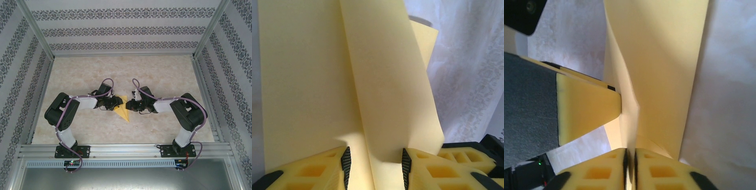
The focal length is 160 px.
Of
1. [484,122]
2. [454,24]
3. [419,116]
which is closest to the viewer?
[419,116]

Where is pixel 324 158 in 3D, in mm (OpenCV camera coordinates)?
(-25, 30, 74)

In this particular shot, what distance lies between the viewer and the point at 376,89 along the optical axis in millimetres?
85

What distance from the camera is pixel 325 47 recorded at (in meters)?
0.064

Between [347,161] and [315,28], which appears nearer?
[315,28]

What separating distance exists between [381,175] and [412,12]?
0.103 metres

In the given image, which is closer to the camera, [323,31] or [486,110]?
[323,31]

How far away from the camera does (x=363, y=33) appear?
73mm

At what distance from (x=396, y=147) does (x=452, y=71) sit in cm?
10.6

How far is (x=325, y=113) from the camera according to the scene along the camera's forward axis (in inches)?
2.92

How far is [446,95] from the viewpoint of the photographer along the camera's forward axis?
17.5cm

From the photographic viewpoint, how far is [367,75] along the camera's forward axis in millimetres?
80

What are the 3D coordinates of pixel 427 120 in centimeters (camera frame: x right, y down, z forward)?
(3.2, 1.6, 10.5)

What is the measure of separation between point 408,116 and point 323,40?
2.47 inches

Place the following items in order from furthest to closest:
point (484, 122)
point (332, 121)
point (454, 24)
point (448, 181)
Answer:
point (484, 122)
point (454, 24)
point (332, 121)
point (448, 181)

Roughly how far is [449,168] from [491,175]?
0.245 feet

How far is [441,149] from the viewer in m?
0.124

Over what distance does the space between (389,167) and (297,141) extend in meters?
0.061

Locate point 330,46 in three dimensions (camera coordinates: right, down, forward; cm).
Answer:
(-1.9, -2.0, 6.5)

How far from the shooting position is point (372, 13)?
0.072 m

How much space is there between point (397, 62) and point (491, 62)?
245mm

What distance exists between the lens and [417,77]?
9.7cm

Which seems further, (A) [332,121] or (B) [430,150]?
(B) [430,150]
